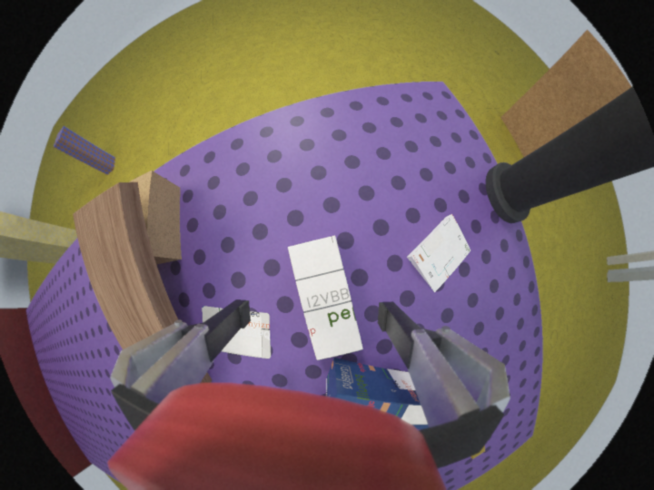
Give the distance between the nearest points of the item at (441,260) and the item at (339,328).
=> 7.3 cm
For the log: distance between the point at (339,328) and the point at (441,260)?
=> 13.6 cm
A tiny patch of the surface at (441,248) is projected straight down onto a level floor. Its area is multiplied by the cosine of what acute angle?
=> 15 deg
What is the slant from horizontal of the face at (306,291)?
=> 0 deg
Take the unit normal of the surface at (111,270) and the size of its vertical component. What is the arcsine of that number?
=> 69 deg
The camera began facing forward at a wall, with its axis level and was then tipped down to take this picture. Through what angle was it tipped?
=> 83 deg
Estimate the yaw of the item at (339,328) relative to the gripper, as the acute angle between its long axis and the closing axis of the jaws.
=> 76 deg
